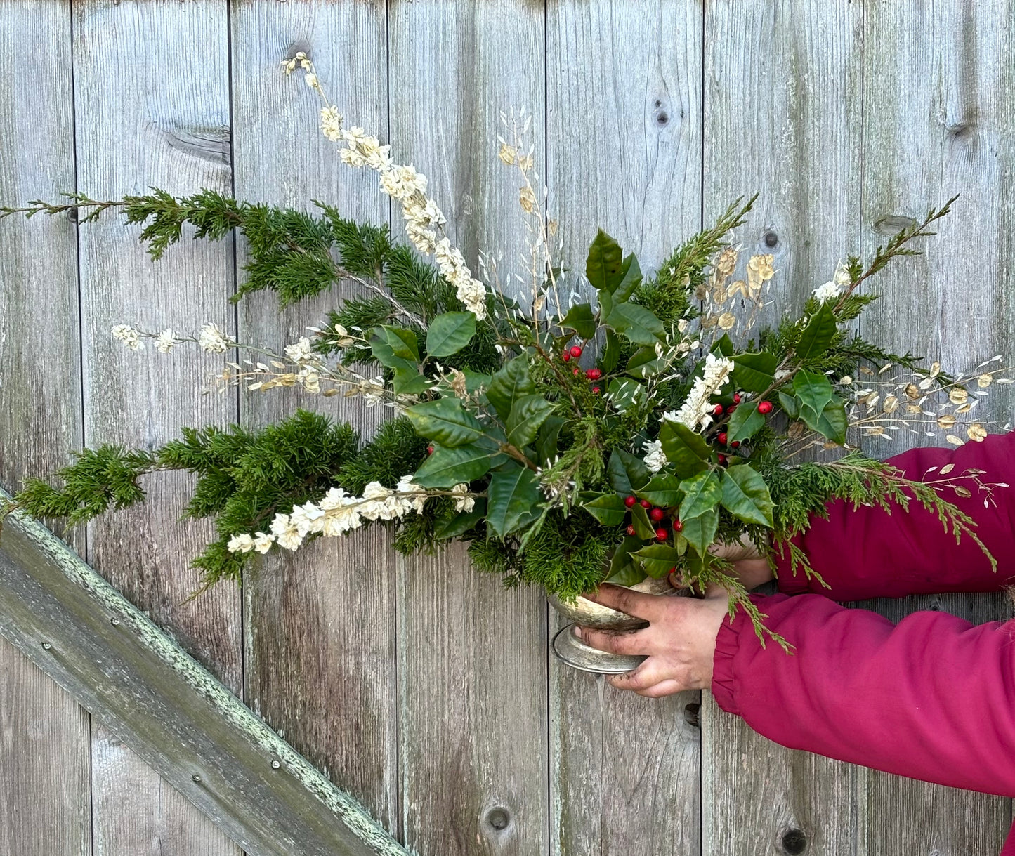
- How long does the green glossy leaf near x=454, y=465 measure from end to end?
A. 22.4 inches
B. 3.4 inches
C. 6.4 inches
D. 12.0 inches
- B. 3.4 inches
- How long is the white pieris flower sprig near x=400, y=191?
A. 14.7 inches
B. 25.7 inches
- A. 14.7 inches
- Does the white pieris flower sprig near x=400, y=191 fit in 0.8 inches of space side to side?
A. No
B. Yes
- A. No
- Tell me the width of the green glossy leaf near x=454, y=465 in the real world.
A. 1.6 inches
B. 0.9 inches
- A. 1.6 inches
- I'm wondering how far the white pieris flower sprig near x=400, y=191 is from the green glossy leaf near x=454, y=465.
A. 3.3 inches
B. 12.7 inches
C. 25.1 inches
D. 6.5 inches
- B. 12.7 inches
